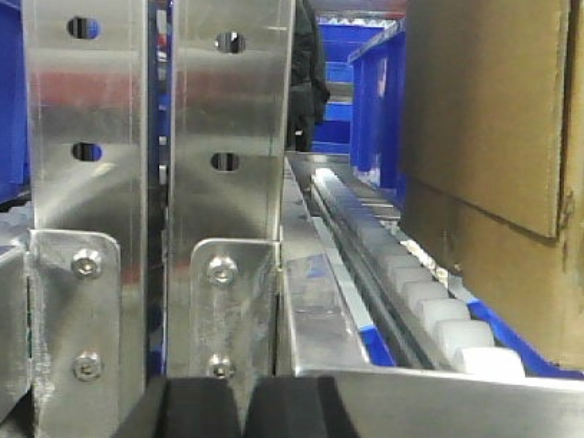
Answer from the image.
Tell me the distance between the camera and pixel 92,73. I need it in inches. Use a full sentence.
The distance from the camera to pixel 92,73 is 11.0 in.
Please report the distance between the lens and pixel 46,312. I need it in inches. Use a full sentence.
Pixel 46,312 is at a depth of 11.8 in.
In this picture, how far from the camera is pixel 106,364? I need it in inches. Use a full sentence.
As far as I can tell, pixel 106,364 is 12.1 in from the camera.
